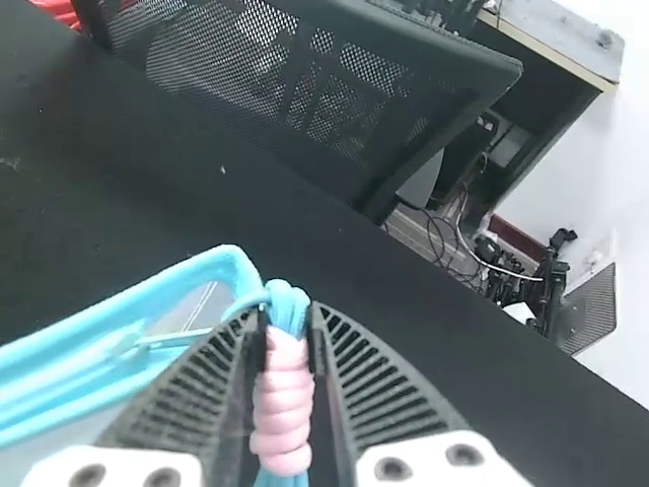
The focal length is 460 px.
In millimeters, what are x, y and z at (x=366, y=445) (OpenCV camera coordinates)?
(8, 36, 81)

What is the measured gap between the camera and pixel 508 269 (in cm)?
113.4

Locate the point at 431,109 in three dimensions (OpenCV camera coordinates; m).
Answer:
(0.105, -0.121, 0.432)

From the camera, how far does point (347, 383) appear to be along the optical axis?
0.318 ft

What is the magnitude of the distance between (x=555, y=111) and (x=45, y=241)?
3.838 feet

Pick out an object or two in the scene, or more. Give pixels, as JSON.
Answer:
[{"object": "black mesh chair", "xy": [335, 90]}]

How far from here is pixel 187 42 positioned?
489mm

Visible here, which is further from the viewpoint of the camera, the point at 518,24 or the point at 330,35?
the point at 518,24

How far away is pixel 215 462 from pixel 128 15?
53.6cm

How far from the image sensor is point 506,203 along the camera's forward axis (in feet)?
4.25

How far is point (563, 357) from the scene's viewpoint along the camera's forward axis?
17.35 inches

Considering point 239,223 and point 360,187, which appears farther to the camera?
point 360,187

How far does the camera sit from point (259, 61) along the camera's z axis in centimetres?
46.9

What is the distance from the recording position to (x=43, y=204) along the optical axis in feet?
1.22

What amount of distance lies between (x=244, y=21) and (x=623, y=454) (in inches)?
20.33

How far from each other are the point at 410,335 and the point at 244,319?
0.30 meters

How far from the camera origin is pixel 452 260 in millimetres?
1176
